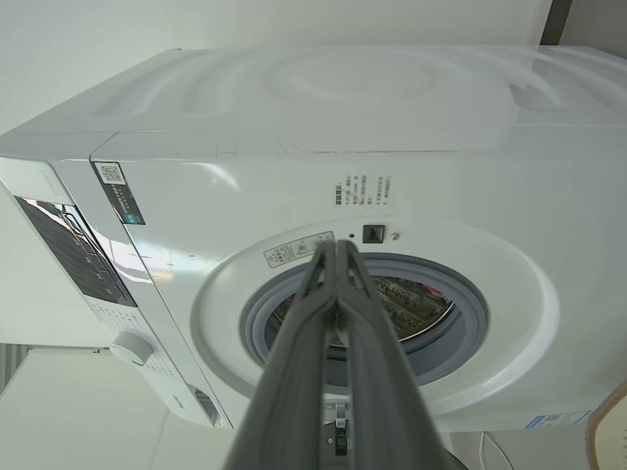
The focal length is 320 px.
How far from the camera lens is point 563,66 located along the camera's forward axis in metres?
0.478

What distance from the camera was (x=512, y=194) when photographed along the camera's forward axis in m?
0.270

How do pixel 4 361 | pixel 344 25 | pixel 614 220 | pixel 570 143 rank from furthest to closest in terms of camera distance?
pixel 4 361, pixel 344 25, pixel 614 220, pixel 570 143

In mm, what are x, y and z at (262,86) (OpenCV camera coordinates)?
(-65, -192, 417)

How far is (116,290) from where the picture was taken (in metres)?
0.390

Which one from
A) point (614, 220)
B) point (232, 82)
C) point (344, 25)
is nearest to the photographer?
point (614, 220)

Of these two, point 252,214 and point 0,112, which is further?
point 0,112

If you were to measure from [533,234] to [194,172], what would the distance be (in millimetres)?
316

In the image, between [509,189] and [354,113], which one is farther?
[354,113]

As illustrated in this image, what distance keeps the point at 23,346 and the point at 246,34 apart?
1.797 meters

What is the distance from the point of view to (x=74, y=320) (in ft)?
4.657

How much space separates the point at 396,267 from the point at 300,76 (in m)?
0.303

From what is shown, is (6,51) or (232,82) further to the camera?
(6,51)

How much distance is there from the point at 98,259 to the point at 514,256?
1.481 ft

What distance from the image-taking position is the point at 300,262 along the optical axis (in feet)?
1.188

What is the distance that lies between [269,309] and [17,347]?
1871 millimetres

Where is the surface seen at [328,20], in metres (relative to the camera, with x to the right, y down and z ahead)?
(0.033, -0.484, 0.713)

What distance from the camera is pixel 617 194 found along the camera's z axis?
0.265 metres

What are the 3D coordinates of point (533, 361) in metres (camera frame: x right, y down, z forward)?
(0.320, 0.185, 0.447)

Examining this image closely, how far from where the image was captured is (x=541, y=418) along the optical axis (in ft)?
1.899

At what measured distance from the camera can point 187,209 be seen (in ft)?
0.981

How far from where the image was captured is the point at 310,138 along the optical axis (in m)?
0.280

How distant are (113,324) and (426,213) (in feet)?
1.429
